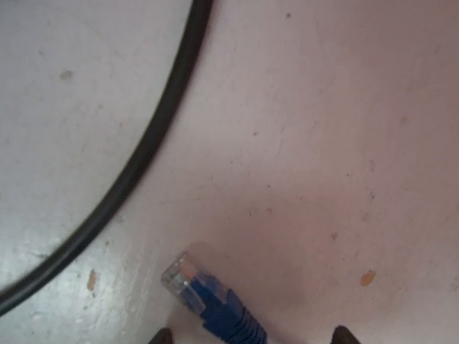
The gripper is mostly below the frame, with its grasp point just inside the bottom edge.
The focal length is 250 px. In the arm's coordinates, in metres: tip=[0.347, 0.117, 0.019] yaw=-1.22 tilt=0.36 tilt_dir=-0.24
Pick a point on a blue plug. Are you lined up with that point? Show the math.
Blue plug: pixel (203, 288)
Going straight down, the gripper lands at: (245, 341)
Gap right in the image: about -0.014 m
Gap up in the image: about 0.022 m
Image right, in the arm's axes = (cos(yaw), sin(yaw)) = (cos(-1.22), sin(-1.22)) = (0.344, -0.939)
Image up, in the arm's axes = (-sin(yaw), cos(yaw)) = (0.939, 0.344)
Move = gap right * image right + gap up * image up = -0.014 * (0.344, -0.939) + 0.022 * (0.939, 0.344) = (0.016, 0.021) m
Target = tip + move = (0.347, 0.117) + (0.016, 0.021) = (0.363, 0.138) m
Distance to move = sqrt(0.016^2 + 0.021^2) = 0.026 m
Lined up (within 0.02 m)? 0.026 >= 0.02, so no
